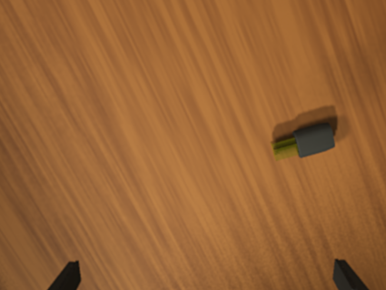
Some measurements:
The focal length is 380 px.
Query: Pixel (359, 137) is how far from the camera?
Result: around 0.24 m
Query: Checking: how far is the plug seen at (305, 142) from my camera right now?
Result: around 0.23 m
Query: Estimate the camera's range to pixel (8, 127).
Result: around 0.25 m
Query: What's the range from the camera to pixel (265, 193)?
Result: around 0.26 m
